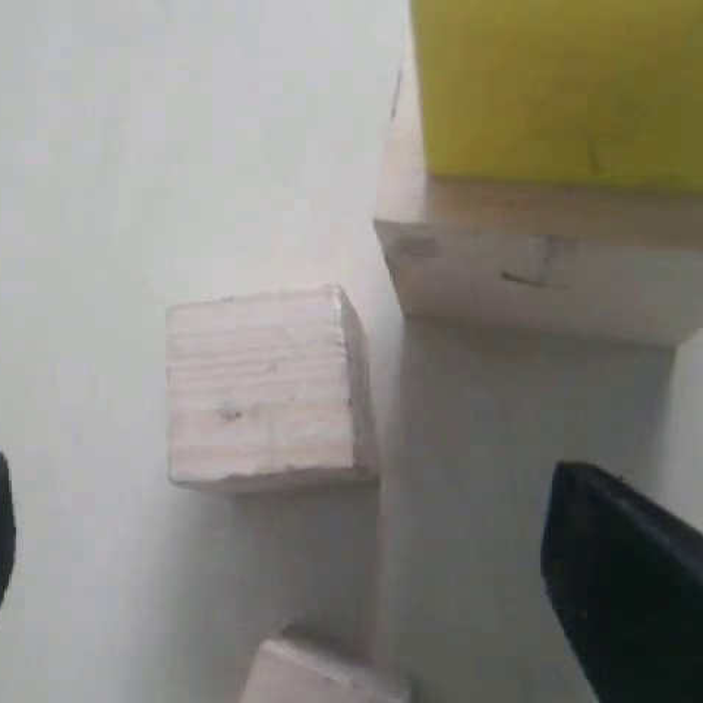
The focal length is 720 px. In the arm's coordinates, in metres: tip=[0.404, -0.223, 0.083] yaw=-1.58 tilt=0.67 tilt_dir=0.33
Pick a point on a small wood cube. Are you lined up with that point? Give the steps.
Small wood cube: at (293, 670)
Spot straight below the gripper: (373, 513)
Error right in the image ≈ -0.016 m
Error up in the image ≈ -0.037 m
Image right, in the arm's axes = (cos(yaw), sin(yaw)) = (cos(-1.58), sin(-1.58)) = (-0.009, -1.000)
Image up, in the arm's axes = (-sin(yaw), cos(yaw)) = (1.000, -0.009)
Move = error right * image right + error up * image up = -0.016 * (-0.009, -1.000) + (-0.037) * (1.000, -0.009) = (-0.037, 0.016) m
Goal = tip + move = (0.404, -0.223) + (-0.037, 0.016) = (0.367, -0.207) m
Length of the move = sqrt((-0.037)^2 + 0.016^2) = 0.040 m
Lined up (within 0.02 m)? 0.040 >= 0.02, so no
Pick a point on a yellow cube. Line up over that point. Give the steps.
Yellow cube: at (626, 94)
Spot straight below the gripper: (373, 513)
Error right in the image ≈ 0.056 m
Error up in the image ≈ 0.066 m
Image right, in the arm's axes = (cos(yaw), sin(yaw)) = (cos(-1.58), sin(-1.58)) = (-0.009, -1.000)
Image up, in the arm's axes = (-sin(yaw), cos(yaw)) = (1.000, -0.009)
Move = error right * image right + error up * image up = 0.056 * (-0.009, -1.000) + 0.066 * (1.000, -0.009) = (0.065, -0.057) m
Goal = tip + move = (0.404, -0.223) + (0.065, -0.057) = (0.469, -0.280) m
Length of the move = sqrt(0.065^2 + (-0.057)^2) = 0.086 m
Lined up to begin with (within 0.02 m)? 0.086 >= 0.02, so no
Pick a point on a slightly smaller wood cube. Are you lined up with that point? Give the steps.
Slightly smaller wood cube: at (268, 369)
Spot straight below the gripper: (373, 513)
Error right in the image ≈ -0.020 m
Error up in the image ≈ 0.036 m
Image right, in the arm's axes = (cos(yaw), sin(yaw)) = (cos(-1.58), sin(-1.58)) = (-0.009, -1.000)
Image up, in the arm's axes = (-sin(yaw), cos(yaw)) = (1.000, -0.009)
Move = error right * image right + error up * image up = -0.020 * (-0.009, -1.000) + 0.036 * (1.000, -0.009) = (0.036, 0.020) m
Goal = tip + move = (0.404, -0.223) + (0.036, 0.020) = (0.440, -0.203) m
Length of the move = sqrt(0.036^2 + 0.020^2) = 0.041 m
Lined up (within 0.02 m)? 0.041 >= 0.02, so no
